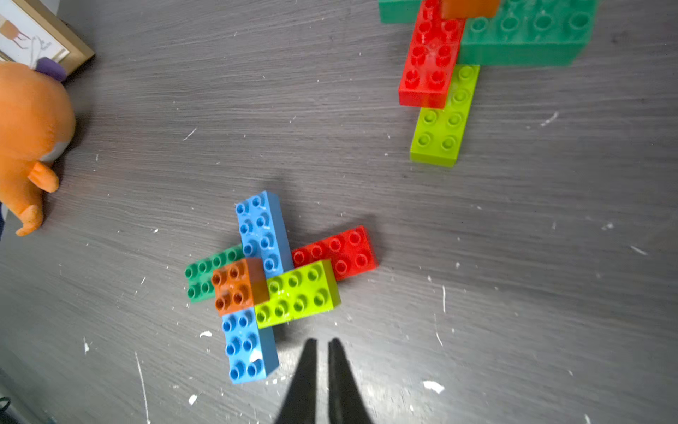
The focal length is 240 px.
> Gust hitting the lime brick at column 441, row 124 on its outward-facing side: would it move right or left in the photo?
left
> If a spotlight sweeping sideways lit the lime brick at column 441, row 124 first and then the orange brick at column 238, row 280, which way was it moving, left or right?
left
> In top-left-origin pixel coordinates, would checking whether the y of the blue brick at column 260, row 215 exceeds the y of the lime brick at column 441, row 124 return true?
yes
